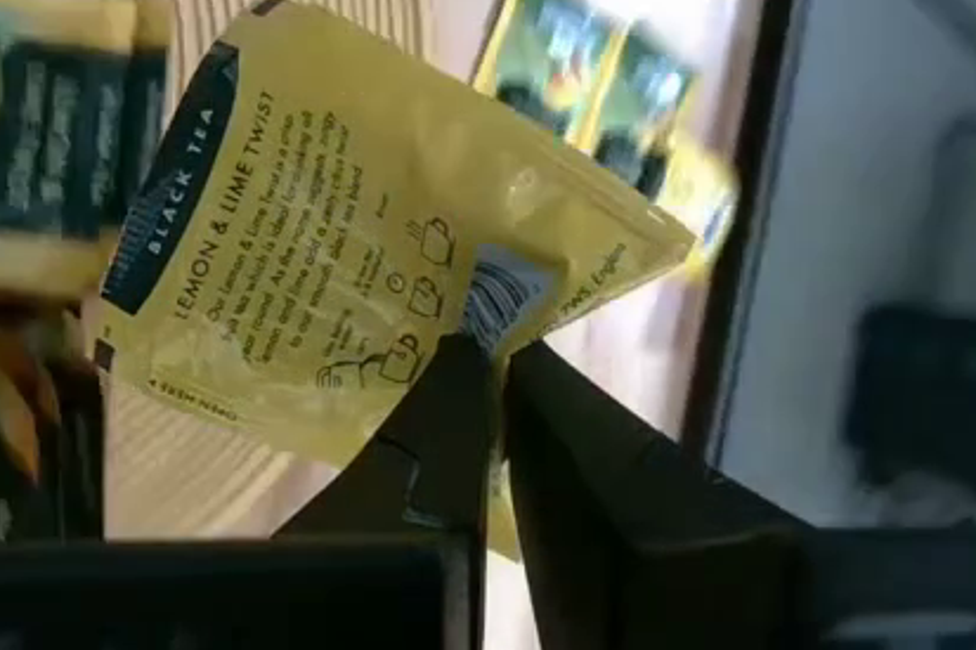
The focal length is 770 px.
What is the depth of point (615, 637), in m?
0.06
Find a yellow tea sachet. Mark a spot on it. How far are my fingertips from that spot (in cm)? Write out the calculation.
Where the fingertips would meet: pixel (510, 378), depth ~ 10.9 cm
Yellow tea sachet: pixel (372, 230), depth ~ 11.2 cm
Forward = object depth - fingertip depth = 11.2 - 10.9 = 0.3 cm
Right of the fingertips ~ -2.0 cm
Down from the fingertips ~ -2.1 cm
Straight-line distance = sqrt(forward**2 + right**2 + down**2) = sqrt(0.3**2 + (-2.0)**2 + (-2.1)**2) = 2.9 cm
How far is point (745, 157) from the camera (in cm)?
41.4
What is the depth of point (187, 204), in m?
0.11
